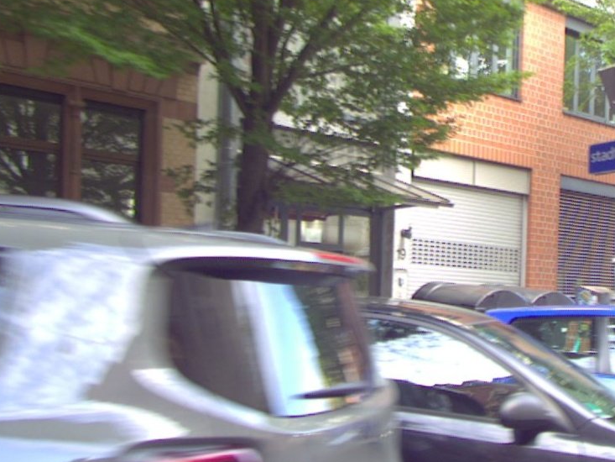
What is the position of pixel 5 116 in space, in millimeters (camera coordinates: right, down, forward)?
(-4584, -1647, 13608)

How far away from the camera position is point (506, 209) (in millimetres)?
16356

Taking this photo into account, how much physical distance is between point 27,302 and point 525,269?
607 inches

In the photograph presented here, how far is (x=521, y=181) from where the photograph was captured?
16459 mm

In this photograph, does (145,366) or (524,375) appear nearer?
(145,366)

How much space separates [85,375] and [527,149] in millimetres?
15487

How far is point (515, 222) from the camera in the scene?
16520 mm

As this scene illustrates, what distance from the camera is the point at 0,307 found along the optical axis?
1.97m

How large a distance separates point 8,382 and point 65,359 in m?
0.14

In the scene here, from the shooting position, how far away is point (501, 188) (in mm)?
16249

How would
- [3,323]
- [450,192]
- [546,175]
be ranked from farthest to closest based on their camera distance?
[546,175] > [450,192] > [3,323]

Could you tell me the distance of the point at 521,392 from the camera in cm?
341

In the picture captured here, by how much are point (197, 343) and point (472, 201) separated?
47.0 ft

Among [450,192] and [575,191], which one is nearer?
[450,192]

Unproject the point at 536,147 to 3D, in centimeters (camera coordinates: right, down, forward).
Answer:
(464, -161, 1661)

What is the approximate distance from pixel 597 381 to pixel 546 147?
40.7 feet

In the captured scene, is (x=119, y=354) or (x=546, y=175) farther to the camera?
(x=546, y=175)

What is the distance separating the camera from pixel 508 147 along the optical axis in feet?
53.0

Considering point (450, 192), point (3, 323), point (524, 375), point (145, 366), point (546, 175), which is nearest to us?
point (145, 366)

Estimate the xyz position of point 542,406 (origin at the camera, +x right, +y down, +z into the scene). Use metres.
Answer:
(1.02, 0.73, 3.49)

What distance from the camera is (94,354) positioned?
190cm

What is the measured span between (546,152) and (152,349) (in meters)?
15.9

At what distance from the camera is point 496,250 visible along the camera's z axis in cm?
1613
